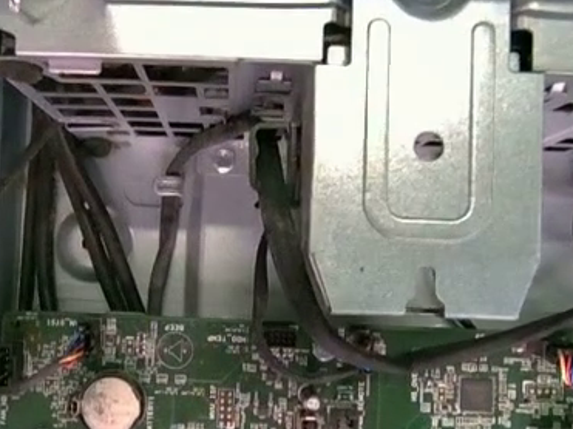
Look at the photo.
The range offset of the spot at (85, 335) beyond the spot at (283, 182) is 4 cm.
The picture puts the spot at (413, 181) at a depth of 13 cm.
The spot at (260, 351) lies at roughly 20 cm from the camera.
Out of the spot at (3, 113) and the spot at (487, 250), closest to the camera is the spot at (487, 250).
The camera depth at the spot at (272, 198) is 14 cm.
